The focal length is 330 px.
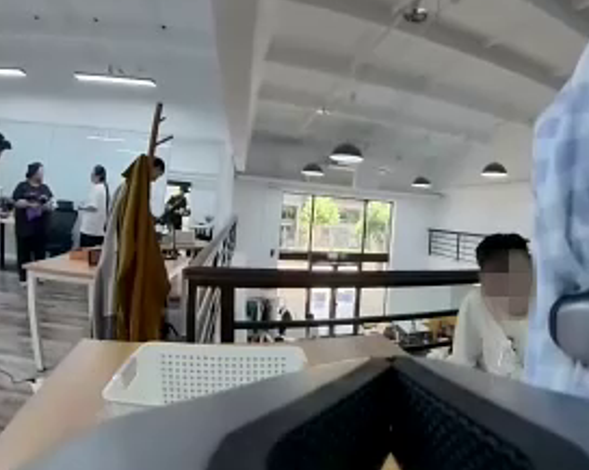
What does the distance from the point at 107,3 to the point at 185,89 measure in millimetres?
1897

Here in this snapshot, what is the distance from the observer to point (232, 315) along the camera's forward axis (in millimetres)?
1371

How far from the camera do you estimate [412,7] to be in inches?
77.99

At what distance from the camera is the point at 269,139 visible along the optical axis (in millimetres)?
6187

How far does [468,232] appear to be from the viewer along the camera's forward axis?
567.8cm

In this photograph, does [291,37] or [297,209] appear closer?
[291,37]

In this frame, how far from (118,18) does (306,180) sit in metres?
4.01

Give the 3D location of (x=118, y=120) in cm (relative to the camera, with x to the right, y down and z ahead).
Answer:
(-296.2, -178.4, 514.4)

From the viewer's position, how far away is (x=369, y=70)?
14.830 ft

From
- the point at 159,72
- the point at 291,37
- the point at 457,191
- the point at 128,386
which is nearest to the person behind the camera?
the point at 128,386

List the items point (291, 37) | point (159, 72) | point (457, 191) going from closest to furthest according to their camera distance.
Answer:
point (291, 37) → point (159, 72) → point (457, 191)

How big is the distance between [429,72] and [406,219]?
118.61 inches

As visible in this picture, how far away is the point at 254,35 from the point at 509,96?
5174mm

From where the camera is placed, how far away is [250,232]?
20.312 ft

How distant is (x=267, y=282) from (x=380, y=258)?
5.13 meters

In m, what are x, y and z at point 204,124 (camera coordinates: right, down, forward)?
(-1.555, -1.809, 5.422)

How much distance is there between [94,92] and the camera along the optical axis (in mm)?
4942

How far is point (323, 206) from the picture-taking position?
615.4cm

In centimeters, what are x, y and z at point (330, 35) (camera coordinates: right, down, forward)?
(36.4, -264.1, 388.8)

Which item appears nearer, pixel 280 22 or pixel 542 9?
pixel 542 9

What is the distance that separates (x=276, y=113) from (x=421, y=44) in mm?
3105

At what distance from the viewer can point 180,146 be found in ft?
18.07

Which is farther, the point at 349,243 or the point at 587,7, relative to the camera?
the point at 349,243
